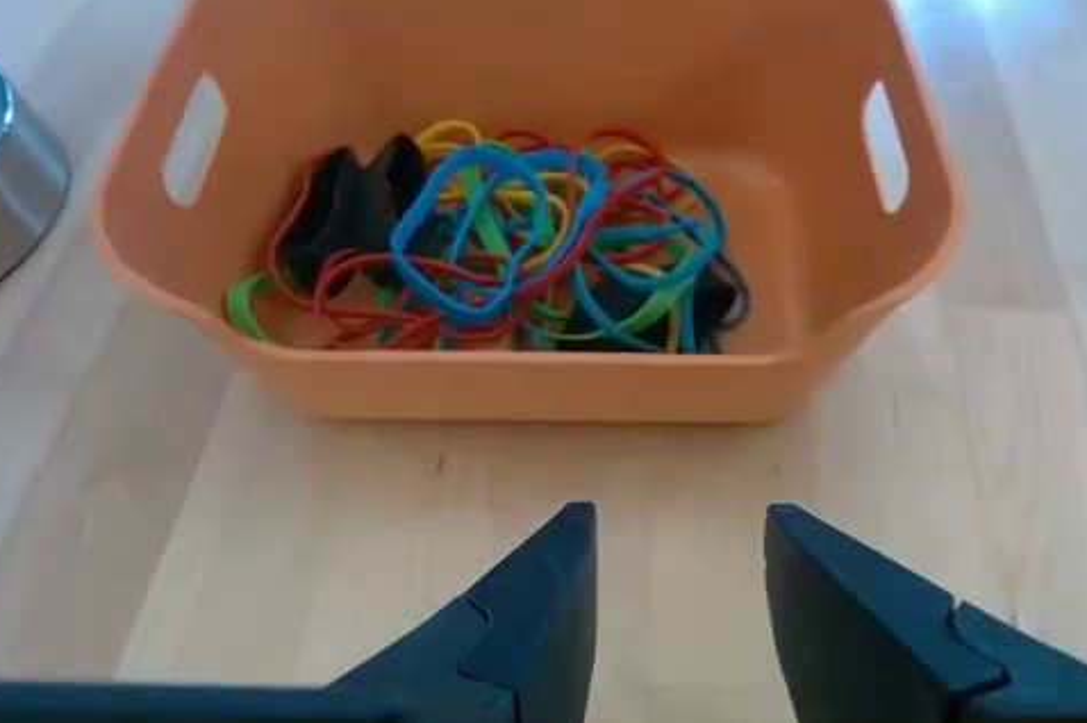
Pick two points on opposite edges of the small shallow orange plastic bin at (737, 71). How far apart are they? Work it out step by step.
Physical size ≈ 20.0 cm
Opposite edges: (98, 206), (956, 206)
Size in pixels = 956 − 98 = 858 px
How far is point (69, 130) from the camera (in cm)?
29.6
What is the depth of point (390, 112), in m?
0.266
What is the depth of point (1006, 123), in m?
0.299
